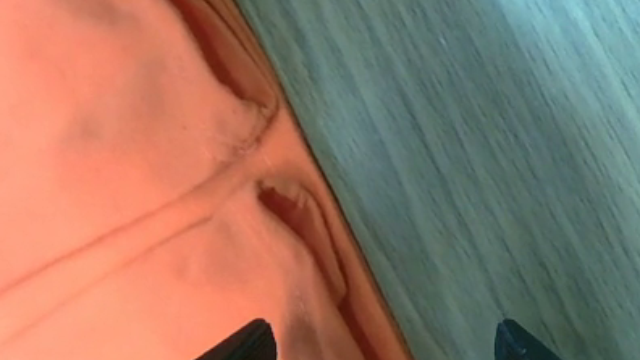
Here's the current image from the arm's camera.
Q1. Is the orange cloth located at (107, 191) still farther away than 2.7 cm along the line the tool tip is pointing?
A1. yes

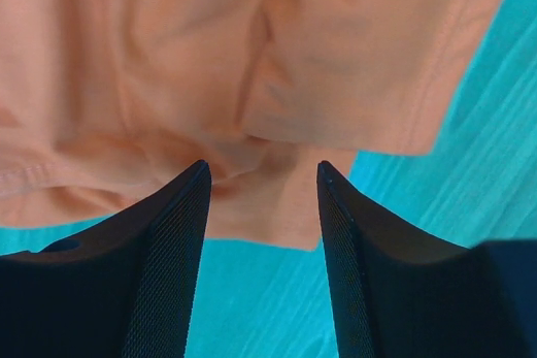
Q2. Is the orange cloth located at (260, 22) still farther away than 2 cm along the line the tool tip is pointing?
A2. yes

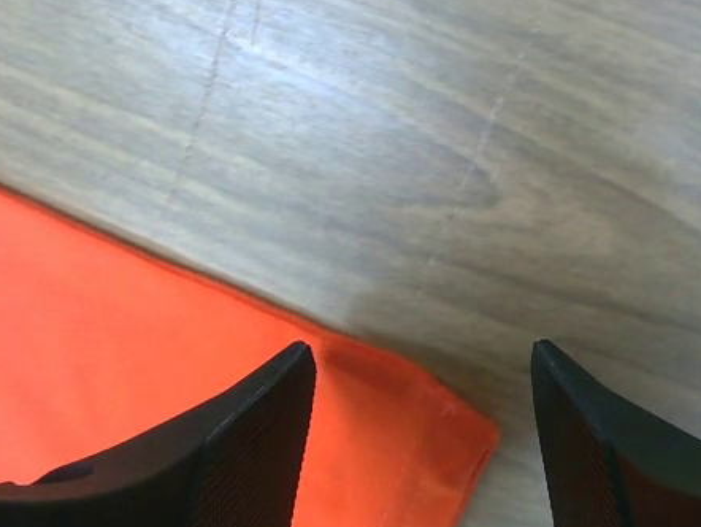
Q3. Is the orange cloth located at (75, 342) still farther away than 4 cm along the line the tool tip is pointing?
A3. no

